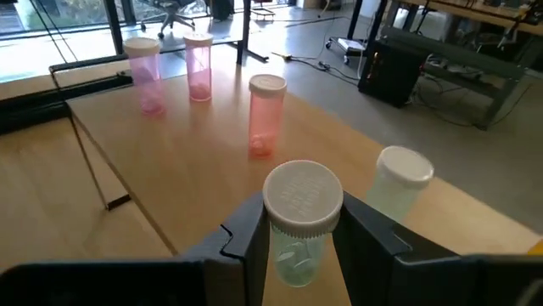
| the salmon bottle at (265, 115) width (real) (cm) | 2.4 |
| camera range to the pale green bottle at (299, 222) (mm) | 82 |
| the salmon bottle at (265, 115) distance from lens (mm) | 199 |
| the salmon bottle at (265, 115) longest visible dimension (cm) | 6.6 |
